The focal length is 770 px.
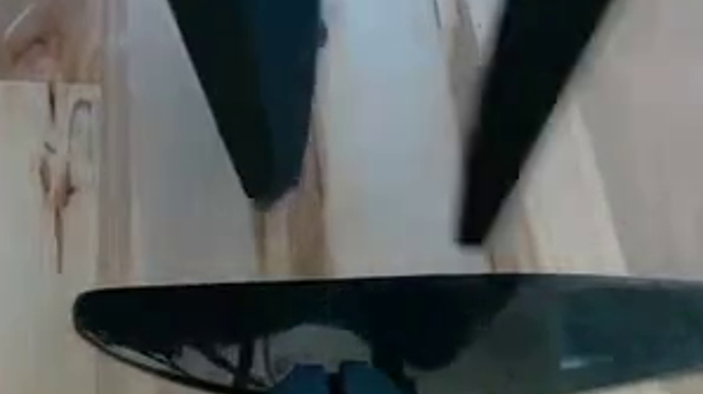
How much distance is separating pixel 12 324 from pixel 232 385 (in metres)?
0.03

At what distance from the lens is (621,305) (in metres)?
0.12

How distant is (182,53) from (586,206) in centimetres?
7.1

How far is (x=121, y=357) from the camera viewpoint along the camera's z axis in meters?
0.10

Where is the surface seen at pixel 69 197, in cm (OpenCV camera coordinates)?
(-4.2, 0.0, 11.0)

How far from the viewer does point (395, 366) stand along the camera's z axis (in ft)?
0.35

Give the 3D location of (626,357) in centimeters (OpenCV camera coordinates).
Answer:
(4.0, 2.4, 11.5)

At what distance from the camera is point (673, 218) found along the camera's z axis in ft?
0.44

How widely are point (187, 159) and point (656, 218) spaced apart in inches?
3.06

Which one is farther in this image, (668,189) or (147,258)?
(668,189)

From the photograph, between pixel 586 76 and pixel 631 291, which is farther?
pixel 586 76

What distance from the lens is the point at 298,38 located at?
87mm

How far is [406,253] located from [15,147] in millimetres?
62

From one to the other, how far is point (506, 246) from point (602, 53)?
0.05m

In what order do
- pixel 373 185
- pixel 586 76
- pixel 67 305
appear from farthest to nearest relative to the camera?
pixel 586 76
pixel 373 185
pixel 67 305

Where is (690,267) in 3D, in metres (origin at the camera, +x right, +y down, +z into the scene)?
(0.054, 0.012, 0.128)

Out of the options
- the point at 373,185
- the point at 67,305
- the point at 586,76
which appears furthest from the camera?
the point at 586,76

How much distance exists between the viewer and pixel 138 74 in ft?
0.41

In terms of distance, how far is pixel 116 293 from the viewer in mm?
103

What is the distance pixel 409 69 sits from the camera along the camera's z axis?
138mm

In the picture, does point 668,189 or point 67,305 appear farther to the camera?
point 668,189

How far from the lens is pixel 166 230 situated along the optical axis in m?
0.11

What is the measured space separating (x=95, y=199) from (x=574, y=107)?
3.30 inches
